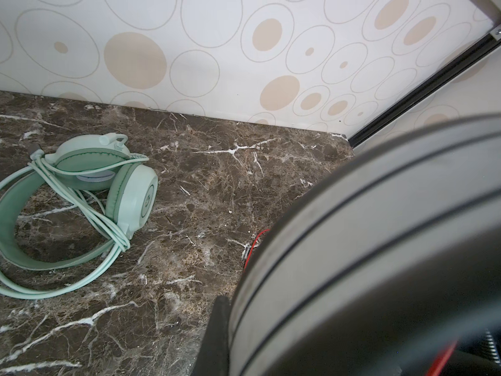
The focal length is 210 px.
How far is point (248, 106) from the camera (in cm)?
55.1
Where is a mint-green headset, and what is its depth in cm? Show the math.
Position in the image: (134, 195)
Edge pixels: (14, 172), (112, 262)
Span in pixels = √((112 − 14)² + (262 − 172)²) = 133 px
Real span ≈ 17.6 cm
Depth = focal length × real span ÷ span in pixels = 210 × 17.6 ÷ 133 = 27.8 cm
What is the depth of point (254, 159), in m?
0.544
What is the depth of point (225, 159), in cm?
50.4
